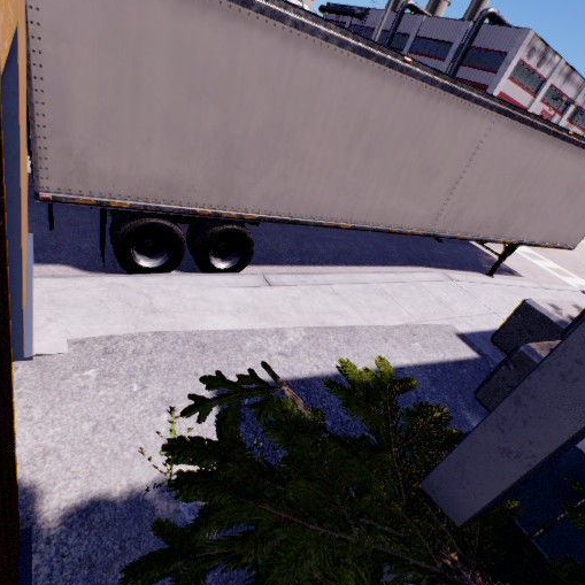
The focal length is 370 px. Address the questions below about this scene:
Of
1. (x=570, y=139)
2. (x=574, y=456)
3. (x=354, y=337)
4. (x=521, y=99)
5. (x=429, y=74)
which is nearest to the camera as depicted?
(x=574, y=456)

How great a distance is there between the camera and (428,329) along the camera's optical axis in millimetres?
6587

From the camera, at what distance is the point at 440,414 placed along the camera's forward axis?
1.68 meters

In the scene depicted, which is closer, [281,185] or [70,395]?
[70,395]

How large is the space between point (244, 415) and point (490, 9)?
5689cm

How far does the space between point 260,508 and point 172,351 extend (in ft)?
9.50

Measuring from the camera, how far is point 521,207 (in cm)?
991

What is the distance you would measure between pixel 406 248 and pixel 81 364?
9519 millimetres

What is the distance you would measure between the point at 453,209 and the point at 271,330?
599cm

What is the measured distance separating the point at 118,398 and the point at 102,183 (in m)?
3.08

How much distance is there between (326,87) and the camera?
556 cm

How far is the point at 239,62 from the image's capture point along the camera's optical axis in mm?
4810

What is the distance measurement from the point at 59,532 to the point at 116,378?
132 centimetres

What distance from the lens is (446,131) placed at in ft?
23.5

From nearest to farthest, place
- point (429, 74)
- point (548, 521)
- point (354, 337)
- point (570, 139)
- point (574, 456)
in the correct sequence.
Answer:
point (548, 521), point (574, 456), point (354, 337), point (429, 74), point (570, 139)

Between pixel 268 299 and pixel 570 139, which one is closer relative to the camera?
pixel 268 299

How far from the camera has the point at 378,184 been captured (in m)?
7.14

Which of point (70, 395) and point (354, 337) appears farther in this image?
point (354, 337)

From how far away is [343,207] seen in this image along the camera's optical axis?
705cm

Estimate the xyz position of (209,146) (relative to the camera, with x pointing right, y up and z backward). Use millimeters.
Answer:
(-1166, 2029, -5224)

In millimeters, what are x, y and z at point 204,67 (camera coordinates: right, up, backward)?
(-1096, 2754, -4646)

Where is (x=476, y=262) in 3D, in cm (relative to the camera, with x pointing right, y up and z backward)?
(616, 97, -1281)

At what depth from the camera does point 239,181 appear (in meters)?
5.74
